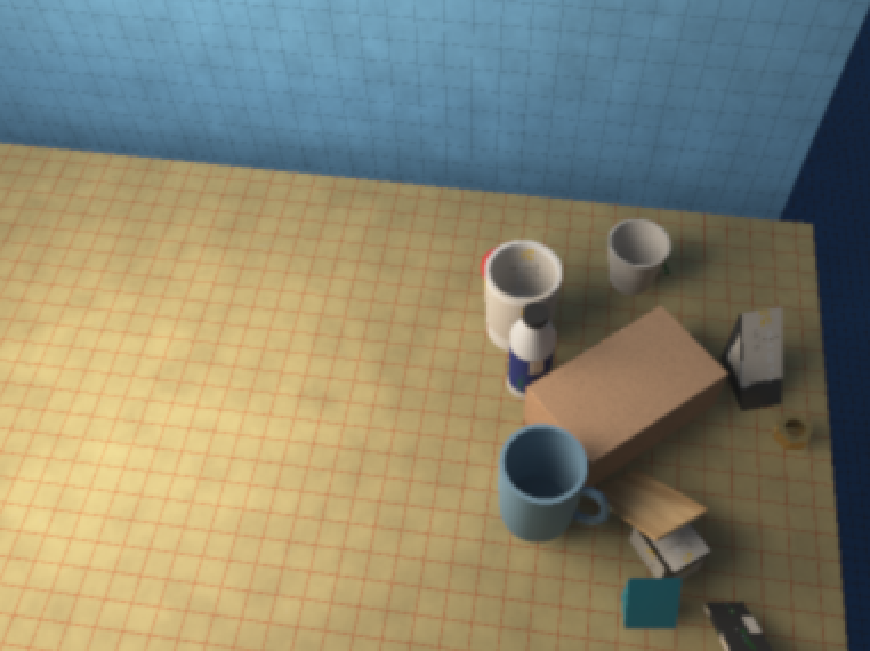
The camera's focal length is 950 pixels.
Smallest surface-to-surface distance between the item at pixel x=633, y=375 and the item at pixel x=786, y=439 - 7.7 centimetres
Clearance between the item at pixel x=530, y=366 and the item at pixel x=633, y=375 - 1.2 centimetres
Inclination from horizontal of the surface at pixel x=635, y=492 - 42°
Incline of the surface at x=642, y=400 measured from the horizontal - 0°
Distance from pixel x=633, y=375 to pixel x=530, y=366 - 12.2 centimetres
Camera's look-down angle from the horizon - 56°
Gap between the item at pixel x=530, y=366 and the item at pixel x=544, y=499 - 9.9 centimetres
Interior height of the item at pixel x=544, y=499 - 11.7 centimetres
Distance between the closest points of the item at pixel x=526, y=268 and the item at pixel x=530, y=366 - 1.1 centimetres
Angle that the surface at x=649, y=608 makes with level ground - 58°
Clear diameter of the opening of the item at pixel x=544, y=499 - 8.4 centimetres
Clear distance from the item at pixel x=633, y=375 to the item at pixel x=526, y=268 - 6.8 centimetres
